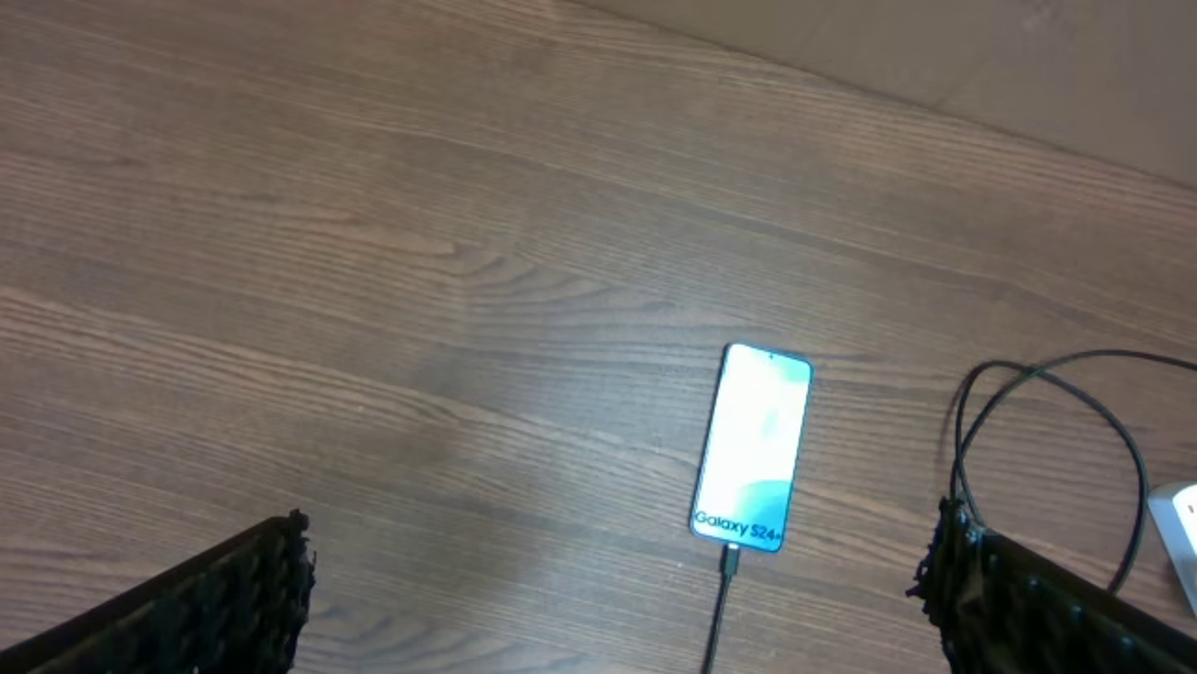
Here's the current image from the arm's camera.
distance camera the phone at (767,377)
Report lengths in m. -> Roughly 0.501 m
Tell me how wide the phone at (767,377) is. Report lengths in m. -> Roughly 0.075 m
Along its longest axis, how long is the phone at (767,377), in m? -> Roughly 0.156 m
